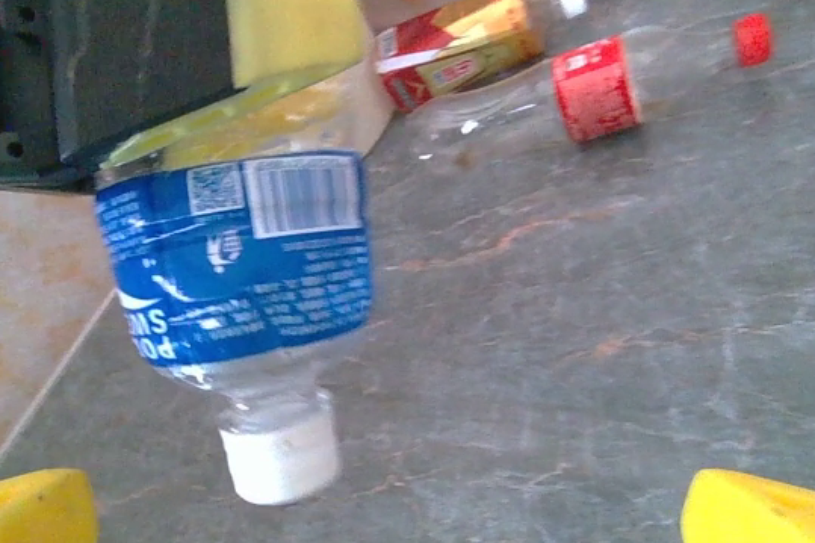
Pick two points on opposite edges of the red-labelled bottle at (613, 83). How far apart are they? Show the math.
True size: about 27.6 cm
Opposite edges: (414, 148), (772, 33)
Size in pixels = sqrt((772 - 414)^2 + (148 - 33)^2) = 376 px
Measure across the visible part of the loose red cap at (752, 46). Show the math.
True size: about 3.0 cm
Opposite edges: (752, 14), (752, 65)
Size in pixels = 65 - 14 = 51 px
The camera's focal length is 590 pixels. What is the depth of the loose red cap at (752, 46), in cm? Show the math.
Depth = focal length * true size / size in pixels = 590 * 3.0 / 51 = 34.7 cm
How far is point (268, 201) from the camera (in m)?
0.14
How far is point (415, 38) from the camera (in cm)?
51.5
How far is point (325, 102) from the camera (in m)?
0.18
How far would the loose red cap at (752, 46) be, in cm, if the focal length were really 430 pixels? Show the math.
Depth = focal length * true size / size in pixels = 430 * 3.0 / 51 = 25.3 cm
